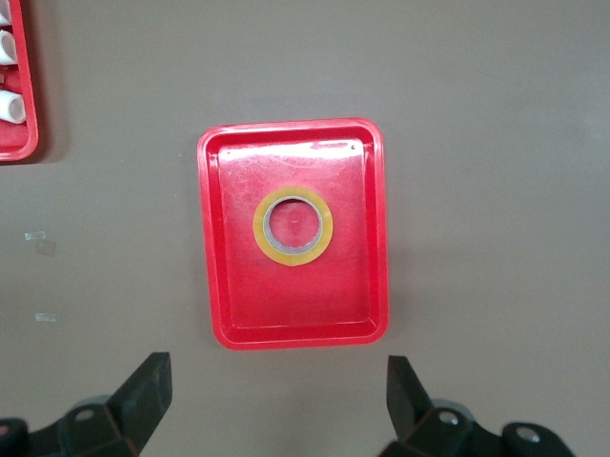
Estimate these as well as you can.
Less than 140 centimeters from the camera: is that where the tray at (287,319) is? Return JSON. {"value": true}
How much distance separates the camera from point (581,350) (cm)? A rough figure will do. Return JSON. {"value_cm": 58}
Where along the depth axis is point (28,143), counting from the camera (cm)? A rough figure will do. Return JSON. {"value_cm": 52}
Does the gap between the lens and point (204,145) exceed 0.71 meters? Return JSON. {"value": false}
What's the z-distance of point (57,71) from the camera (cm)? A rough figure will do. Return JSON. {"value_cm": 54}
